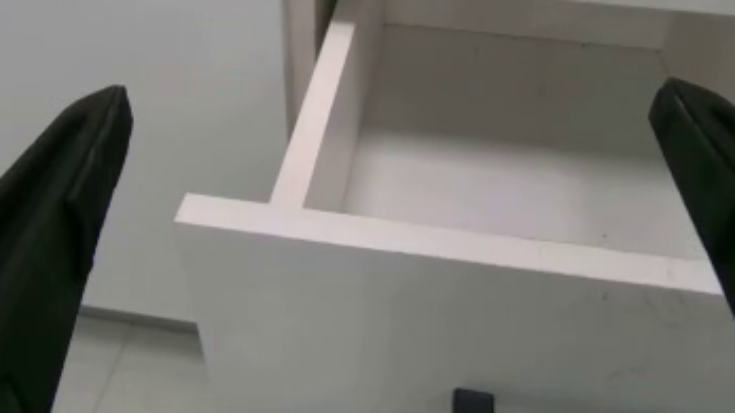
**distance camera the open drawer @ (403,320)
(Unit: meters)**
0.327 m or so.

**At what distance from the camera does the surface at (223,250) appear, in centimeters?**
Around 30.6 cm.

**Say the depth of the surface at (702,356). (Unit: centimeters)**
Maybe 31.9 cm.

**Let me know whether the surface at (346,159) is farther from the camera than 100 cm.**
nope

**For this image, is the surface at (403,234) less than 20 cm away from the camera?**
nope

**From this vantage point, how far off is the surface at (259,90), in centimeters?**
50.7 cm from the camera.

